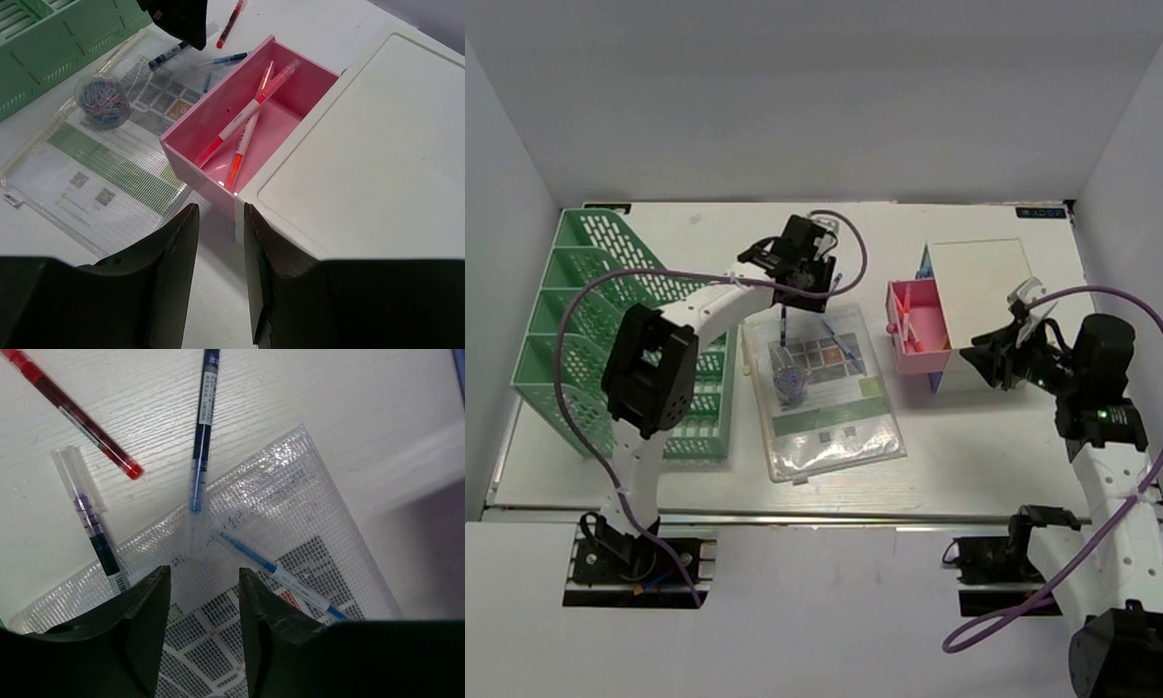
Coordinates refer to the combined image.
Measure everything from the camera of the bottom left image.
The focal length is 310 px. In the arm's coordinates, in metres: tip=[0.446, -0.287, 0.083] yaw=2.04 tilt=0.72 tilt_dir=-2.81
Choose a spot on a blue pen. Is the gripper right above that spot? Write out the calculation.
Blue pen: pixel (201, 435)
Where the gripper would land: (196, 549)
Gap right in the image ≈ 0.003 m
Gap up in the image ≈ 0.072 m
Image right, in the arm's axes = (cos(yaw), sin(yaw)) = (cos(2.04), sin(2.04)) = (-0.452, 0.892)
Image up, in the arm's axes = (-sin(yaw), cos(yaw)) = (-0.892, -0.452)
Move = gap right × image right + gap up × image up = 0.003 × (-0.452, 0.892) + 0.072 × (-0.892, -0.452) = (-0.066, -0.030) m
Target = tip + move = (0.446, -0.287) + (-0.066, -0.030) = (0.380, -0.317) m
Distance to move = √((-0.066)² + (-0.030)²) = 0.072 m
Lined up (within 0.02 m)? 0.072 ≥ 0.02, so no
